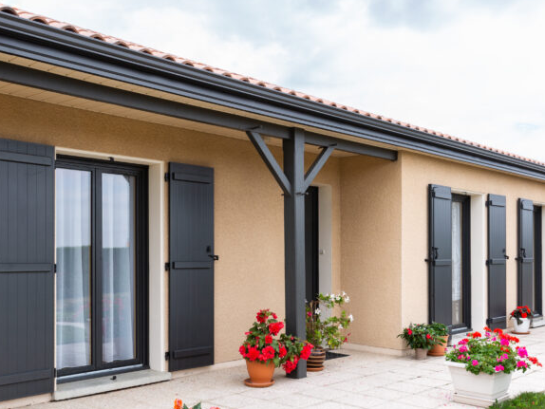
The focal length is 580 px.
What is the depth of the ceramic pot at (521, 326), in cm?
844.5
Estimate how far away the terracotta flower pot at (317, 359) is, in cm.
571.9
